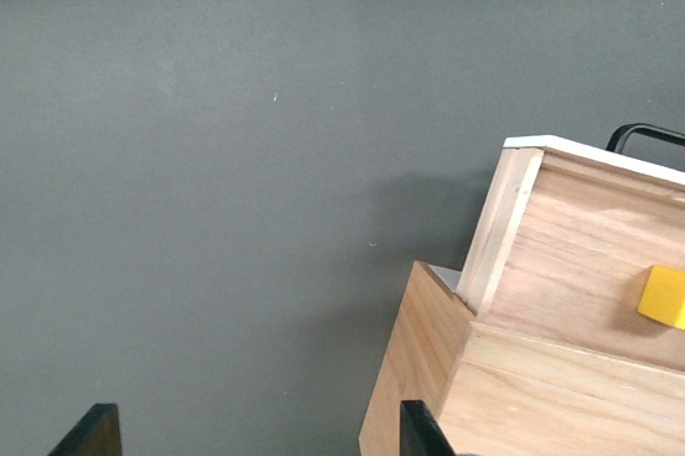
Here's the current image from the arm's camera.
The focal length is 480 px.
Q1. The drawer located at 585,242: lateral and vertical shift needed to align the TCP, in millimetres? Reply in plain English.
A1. Slide 284 mm to the right and 46 mm up.

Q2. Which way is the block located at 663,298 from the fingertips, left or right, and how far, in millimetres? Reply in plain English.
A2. That's 340 mm to the right.

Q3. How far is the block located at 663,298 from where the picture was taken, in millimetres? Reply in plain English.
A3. 423 mm or so.

